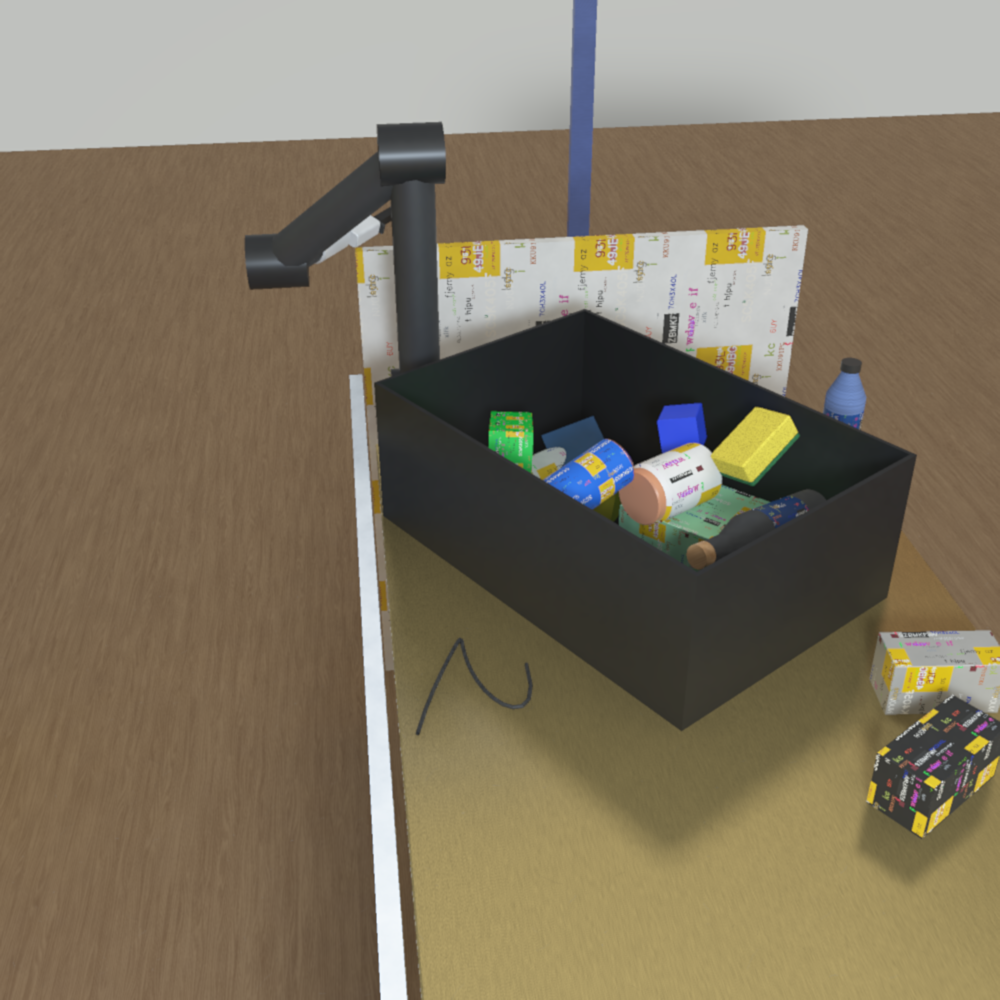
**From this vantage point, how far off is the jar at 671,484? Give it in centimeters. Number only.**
153

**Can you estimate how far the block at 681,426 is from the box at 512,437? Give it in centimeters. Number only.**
23

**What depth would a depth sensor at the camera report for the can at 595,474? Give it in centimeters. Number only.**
150

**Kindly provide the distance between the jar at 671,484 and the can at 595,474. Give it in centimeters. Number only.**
11

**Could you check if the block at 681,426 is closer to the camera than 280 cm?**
yep

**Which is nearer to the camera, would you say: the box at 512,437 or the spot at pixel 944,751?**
spot at pixel 944,751

